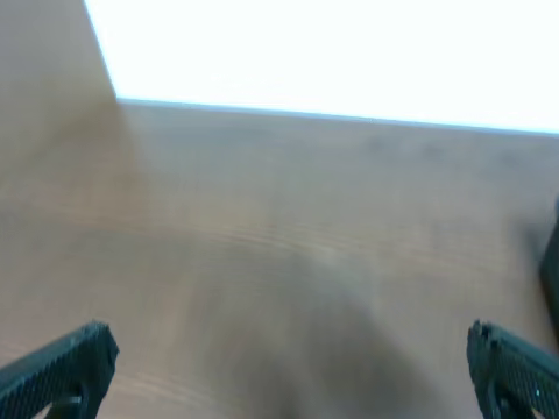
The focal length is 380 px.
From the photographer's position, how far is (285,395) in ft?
1.019

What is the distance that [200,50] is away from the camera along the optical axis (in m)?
0.658

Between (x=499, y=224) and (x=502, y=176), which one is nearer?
(x=499, y=224)

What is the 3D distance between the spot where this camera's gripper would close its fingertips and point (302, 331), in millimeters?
271

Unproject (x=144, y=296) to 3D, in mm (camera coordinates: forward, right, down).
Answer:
(392, -138, 89)

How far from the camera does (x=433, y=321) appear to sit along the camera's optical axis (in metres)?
0.354

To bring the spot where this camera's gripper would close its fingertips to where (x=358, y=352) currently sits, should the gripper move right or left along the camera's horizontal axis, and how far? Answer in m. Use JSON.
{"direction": "right", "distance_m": 0.069}

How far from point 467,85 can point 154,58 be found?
53.8 centimetres

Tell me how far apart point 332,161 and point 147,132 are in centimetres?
32.3

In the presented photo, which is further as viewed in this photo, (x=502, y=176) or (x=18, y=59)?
(x=18, y=59)

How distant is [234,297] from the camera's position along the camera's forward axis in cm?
38.5

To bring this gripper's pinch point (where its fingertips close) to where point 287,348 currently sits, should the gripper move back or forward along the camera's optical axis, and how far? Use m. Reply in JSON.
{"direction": "forward", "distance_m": 0.246}

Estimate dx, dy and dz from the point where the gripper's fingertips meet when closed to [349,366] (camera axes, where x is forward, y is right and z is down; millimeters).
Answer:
(231, 60, 102)

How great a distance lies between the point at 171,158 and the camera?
583 mm

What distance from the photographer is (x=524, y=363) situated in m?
0.072

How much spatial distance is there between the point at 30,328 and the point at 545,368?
42.7cm

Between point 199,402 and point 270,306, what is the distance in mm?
106

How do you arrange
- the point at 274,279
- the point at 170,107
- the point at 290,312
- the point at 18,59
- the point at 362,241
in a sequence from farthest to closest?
the point at 170,107 → the point at 18,59 → the point at 362,241 → the point at 274,279 → the point at 290,312

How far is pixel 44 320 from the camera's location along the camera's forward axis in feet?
1.229

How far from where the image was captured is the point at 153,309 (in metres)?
0.379

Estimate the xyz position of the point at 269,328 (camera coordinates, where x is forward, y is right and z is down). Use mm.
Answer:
(357, -9, 113)

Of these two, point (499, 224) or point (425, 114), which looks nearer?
point (499, 224)

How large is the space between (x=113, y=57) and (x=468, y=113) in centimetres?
63.8

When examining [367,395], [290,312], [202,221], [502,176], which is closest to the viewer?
[367,395]

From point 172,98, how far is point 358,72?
35.7 centimetres

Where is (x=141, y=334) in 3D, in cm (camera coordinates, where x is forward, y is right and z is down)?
(35.8, -13.0, 11.8)

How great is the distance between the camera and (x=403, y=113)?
25.20 inches
